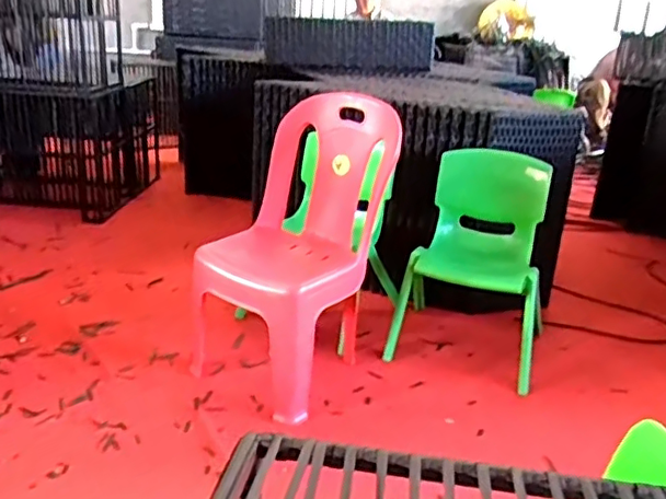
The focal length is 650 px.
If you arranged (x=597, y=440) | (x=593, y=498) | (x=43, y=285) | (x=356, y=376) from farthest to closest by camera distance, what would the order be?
(x=43, y=285)
(x=356, y=376)
(x=597, y=440)
(x=593, y=498)

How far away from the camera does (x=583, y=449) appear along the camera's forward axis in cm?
136.5

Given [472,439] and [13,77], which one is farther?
[13,77]

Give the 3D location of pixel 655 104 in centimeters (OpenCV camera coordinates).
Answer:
(115.6, -52.0, 233.0)

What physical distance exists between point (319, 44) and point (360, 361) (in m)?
1.522

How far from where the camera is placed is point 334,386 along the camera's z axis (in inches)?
60.80

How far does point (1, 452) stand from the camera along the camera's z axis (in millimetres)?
1276

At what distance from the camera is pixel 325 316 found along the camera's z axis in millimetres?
1733

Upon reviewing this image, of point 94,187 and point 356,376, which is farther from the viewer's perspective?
point 94,187

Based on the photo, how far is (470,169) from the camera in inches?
66.14

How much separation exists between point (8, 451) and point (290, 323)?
23.96 inches

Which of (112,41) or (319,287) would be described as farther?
(112,41)

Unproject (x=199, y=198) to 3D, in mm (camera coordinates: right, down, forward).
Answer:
(-598, -229, 2924)

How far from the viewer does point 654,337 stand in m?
1.916

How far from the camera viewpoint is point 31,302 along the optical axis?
1888 millimetres

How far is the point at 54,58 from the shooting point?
244.9 cm

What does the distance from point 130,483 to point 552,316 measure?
1.335m

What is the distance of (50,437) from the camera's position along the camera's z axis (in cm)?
132.7

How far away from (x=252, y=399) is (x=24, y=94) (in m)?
1.631

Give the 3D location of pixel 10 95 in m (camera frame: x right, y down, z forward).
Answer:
(-1.203, -0.574, 2.424)

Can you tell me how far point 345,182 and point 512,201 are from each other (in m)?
0.450

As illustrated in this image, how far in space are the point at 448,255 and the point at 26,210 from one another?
1.847 m

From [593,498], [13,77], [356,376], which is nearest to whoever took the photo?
[593,498]
